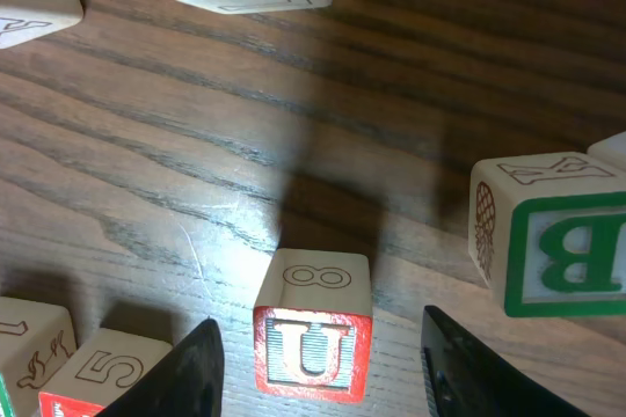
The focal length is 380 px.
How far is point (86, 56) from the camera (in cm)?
10.5
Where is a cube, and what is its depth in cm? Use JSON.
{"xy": [567, 218], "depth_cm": 7.6}
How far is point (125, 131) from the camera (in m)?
0.112
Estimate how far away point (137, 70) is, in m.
0.105
